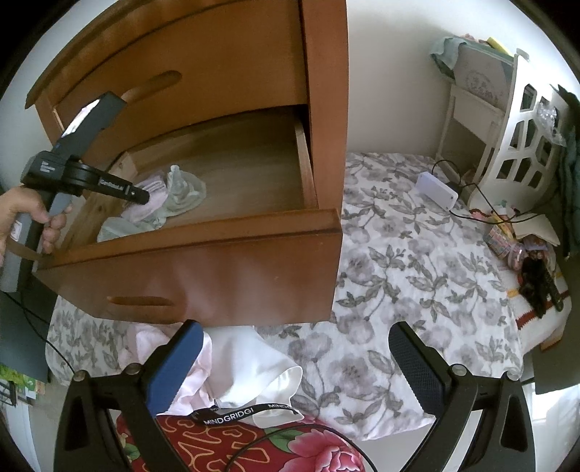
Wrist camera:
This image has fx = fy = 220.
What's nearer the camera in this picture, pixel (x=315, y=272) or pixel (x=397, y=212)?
Depth-wise, of pixel (x=315, y=272) and pixel (x=397, y=212), the nearer is pixel (x=315, y=272).
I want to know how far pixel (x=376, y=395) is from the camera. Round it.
The estimated depth of pixel (x=376, y=395) from the camera is 11 in.
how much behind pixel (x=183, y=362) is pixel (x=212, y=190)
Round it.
The camera's distance to pixel (x=212, y=190) is greater than its distance to pixel (x=183, y=362) by 8 in.
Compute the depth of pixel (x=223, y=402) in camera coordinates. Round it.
The depth at pixel (x=223, y=402) is 7 in.
